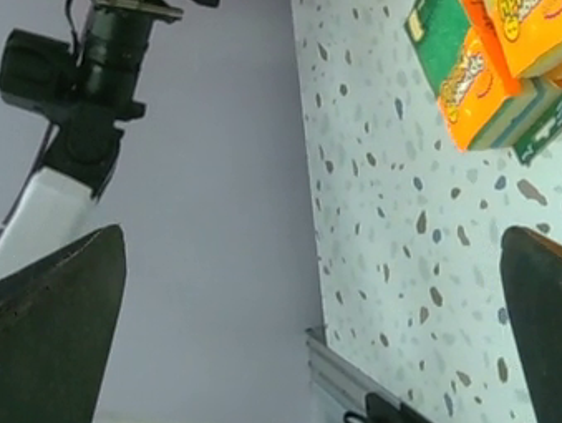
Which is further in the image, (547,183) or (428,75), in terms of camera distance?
(428,75)

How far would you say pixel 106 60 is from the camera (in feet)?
1.880

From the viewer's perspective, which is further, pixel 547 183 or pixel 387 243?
pixel 387 243

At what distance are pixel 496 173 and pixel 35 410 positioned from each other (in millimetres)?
425

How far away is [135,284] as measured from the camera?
0.837 meters

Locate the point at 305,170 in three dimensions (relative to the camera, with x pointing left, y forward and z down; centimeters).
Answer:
(-3.5, 89.1, -5.7)

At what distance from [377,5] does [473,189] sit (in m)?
0.215

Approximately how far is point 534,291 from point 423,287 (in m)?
0.494

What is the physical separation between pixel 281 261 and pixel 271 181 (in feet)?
0.359

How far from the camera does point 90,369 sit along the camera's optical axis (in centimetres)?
13.0

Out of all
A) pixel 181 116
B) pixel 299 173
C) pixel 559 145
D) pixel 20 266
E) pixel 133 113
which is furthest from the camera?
pixel 299 173

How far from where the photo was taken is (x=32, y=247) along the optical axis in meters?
0.570

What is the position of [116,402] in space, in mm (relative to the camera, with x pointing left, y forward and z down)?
(203, 844, 236)

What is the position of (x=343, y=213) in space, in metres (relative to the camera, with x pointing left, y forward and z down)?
(-0.073, 0.757, 0.001)

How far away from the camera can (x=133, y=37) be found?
1.882 ft

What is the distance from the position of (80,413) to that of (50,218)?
47.6 cm

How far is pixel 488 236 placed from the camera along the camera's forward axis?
50.0 centimetres

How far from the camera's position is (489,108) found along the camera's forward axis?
15.58 inches

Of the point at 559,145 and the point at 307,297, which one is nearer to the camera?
the point at 559,145

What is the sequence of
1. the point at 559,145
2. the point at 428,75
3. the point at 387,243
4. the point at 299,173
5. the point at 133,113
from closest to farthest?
the point at 559,145, the point at 428,75, the point at 133,113, the point at 387,243, the point at 299,173

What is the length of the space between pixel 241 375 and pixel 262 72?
0.406 metres

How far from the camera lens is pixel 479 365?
540mm

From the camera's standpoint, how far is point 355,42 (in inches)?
26.18
